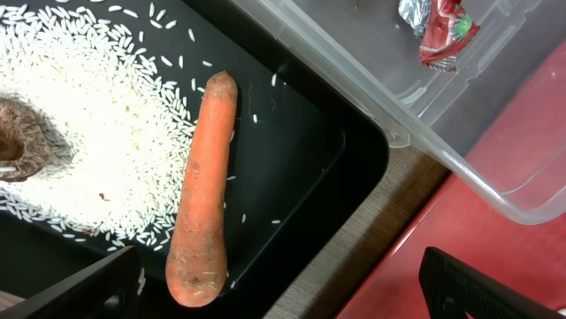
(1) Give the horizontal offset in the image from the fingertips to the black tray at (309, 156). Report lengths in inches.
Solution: 0.7 in right, more or less.
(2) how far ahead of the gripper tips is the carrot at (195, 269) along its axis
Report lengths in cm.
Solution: Roughly 5.3 cm ahead of the tips.
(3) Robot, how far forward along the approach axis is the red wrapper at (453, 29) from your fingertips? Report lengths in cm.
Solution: That'd be 10.2 cm.
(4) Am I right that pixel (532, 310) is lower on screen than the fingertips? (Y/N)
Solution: Y.
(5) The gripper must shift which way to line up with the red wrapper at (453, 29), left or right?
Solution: Right.
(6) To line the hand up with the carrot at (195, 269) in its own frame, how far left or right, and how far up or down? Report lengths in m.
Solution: You'd move 0.052 m left and 0.061 m down.
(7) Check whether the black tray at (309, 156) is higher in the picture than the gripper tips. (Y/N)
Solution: Y.
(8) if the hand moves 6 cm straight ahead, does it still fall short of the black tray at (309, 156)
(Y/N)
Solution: Y
